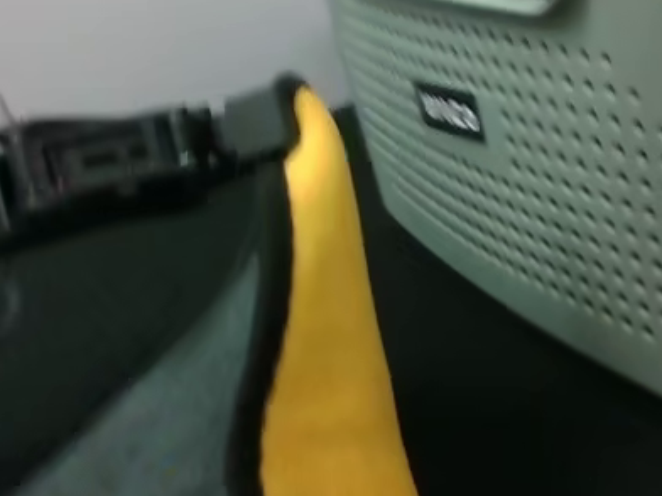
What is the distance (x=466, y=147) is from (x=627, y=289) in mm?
96

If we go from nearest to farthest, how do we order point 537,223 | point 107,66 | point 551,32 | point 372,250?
point 551,32
point 537,223
point 372,250
point 107,66

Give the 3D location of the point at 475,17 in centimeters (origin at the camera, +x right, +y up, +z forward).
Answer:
(5.1, 8.1, 35.7)

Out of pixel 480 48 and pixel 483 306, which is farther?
pixel 483 306

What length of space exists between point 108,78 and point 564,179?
460 millimetres

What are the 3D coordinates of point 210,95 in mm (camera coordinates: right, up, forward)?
(-89, 113, 764)

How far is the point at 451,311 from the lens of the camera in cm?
46.6

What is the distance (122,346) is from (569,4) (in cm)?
29.9

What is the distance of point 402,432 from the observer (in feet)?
1.283

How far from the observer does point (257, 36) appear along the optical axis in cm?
76.5

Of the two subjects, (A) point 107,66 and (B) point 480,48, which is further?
(A) point 107,66

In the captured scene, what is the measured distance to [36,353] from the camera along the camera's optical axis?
0.529 m

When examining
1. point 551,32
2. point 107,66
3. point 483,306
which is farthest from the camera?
point 107,66

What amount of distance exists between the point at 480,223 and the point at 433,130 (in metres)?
0.045

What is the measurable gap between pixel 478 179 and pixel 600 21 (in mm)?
123

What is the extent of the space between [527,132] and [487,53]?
3.2 cm

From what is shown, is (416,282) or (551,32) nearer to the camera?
(551,32)

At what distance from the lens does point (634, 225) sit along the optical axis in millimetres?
325

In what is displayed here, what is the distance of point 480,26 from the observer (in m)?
0.355

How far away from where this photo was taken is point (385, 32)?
44.3cm

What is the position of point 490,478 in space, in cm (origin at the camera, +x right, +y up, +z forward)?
(5.5, -8.0, 35.3)

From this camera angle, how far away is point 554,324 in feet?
1.330

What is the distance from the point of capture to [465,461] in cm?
36.5
